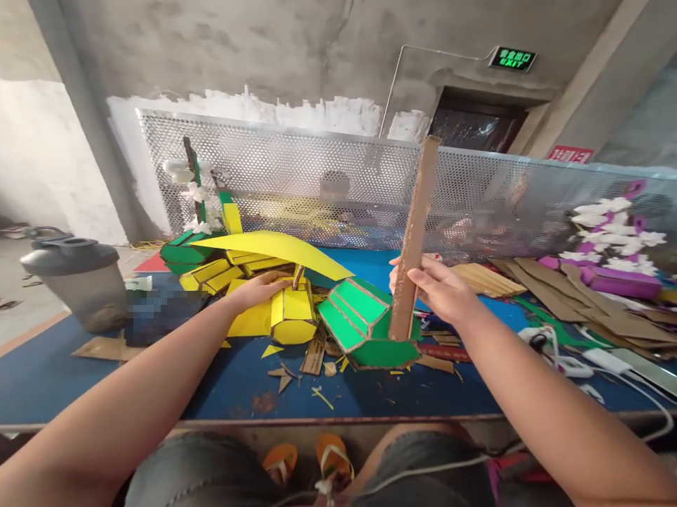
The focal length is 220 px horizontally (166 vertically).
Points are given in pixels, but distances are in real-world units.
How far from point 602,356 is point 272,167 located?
0.95 m

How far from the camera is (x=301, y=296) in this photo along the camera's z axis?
0.43 m

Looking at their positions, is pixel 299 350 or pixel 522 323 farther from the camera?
pixel 522 323

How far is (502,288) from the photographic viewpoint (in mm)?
673

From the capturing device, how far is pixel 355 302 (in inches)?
15.91

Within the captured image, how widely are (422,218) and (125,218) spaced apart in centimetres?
304.0

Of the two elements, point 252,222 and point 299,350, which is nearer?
point 299,350

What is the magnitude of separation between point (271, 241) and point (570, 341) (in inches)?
29.98

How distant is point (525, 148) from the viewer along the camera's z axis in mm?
2090

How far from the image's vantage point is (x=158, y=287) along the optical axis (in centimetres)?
53.6

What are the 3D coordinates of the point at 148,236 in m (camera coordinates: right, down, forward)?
(-2.194, -0.257, 2.510)

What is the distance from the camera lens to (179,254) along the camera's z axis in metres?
0.53

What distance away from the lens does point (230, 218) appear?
624 millimetres

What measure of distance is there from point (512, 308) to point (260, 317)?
64.2cm

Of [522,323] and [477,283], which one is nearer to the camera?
[522,323]

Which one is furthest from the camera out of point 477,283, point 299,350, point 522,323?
point 477,283

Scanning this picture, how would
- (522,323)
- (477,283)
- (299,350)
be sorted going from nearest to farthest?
1. (299,350)
2. (522,323)
3. (477,283)

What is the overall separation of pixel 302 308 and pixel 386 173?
1.931 ft

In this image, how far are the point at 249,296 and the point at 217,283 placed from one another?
0.17 m

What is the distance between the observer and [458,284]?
284 mm

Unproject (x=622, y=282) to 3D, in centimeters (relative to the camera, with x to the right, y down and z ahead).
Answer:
(90.3, 12.4, 73.0)

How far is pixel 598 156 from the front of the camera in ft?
6.63

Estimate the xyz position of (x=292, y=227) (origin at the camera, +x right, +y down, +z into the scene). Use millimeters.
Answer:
(-155, -118, 748)
